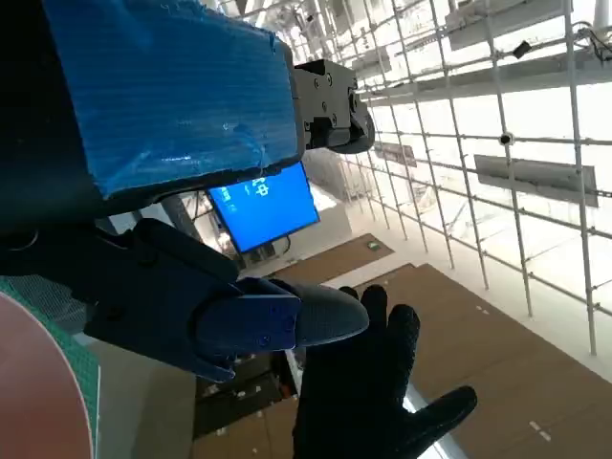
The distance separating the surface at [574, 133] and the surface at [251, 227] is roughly 2.10 m.
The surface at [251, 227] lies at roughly 1.42 m from the camera.
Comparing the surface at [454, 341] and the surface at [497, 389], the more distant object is the surface at [454, 341].
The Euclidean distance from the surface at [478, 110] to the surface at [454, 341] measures 1.85 m.
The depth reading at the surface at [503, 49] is 2.55 m.
